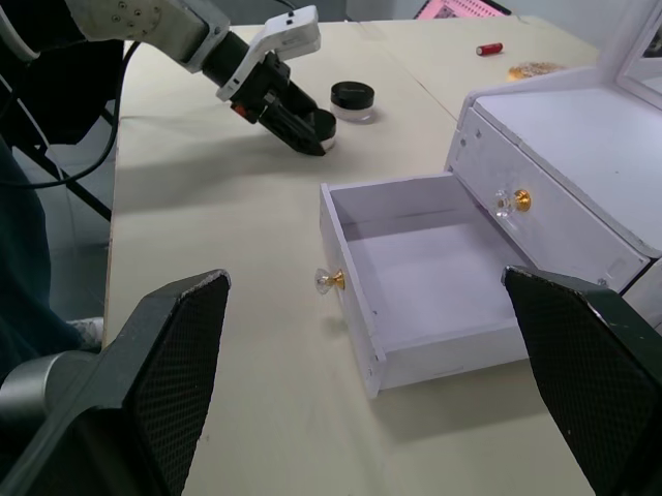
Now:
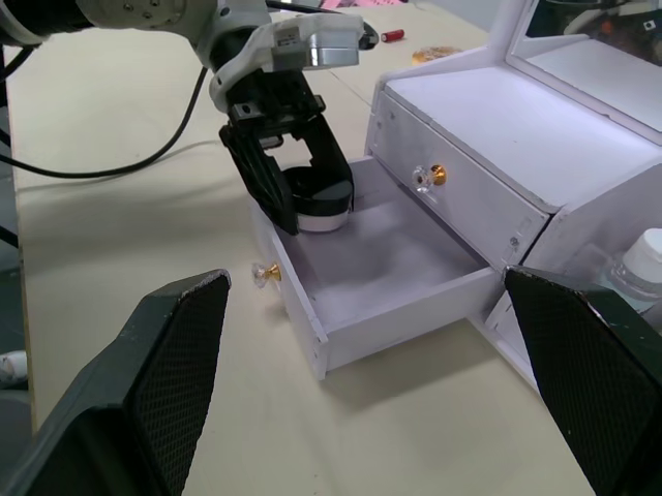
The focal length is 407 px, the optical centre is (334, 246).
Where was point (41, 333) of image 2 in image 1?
[122, 309]
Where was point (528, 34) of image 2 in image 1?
[646, 54]
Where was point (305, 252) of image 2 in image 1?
[374, 264]
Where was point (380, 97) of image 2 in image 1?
[467, 114]
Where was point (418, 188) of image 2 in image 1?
[498, 212]
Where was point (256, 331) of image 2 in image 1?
[313, 337]
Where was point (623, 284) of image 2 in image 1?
out of view
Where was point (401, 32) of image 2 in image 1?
[500, 46]
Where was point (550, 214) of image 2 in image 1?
[652, 258]
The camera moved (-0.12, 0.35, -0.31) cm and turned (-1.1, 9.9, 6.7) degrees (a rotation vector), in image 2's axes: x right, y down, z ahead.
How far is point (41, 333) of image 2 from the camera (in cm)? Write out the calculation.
Same point in image 1: (122, 309)
Lens distortion: small
Without the rotation = (122, 309) rotated by (1.1, -9.9, -6.7) degrees = (34, 339)
Parallax in x = 34 - 41 = -7 px, too small to triangulate
Estimated depth: about 26.4 cm
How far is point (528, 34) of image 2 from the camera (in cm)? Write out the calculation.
Same point in image 1: (646, 54)
Lens distortion: small
Without the rotation = (646, 54) rotated by (1.1, -9.9, -6.7) degrees = (527, 36)
Parallax in y = 36 - 34 = 2 px, too small to triangulate
Estimated depth: about 33.7 cm
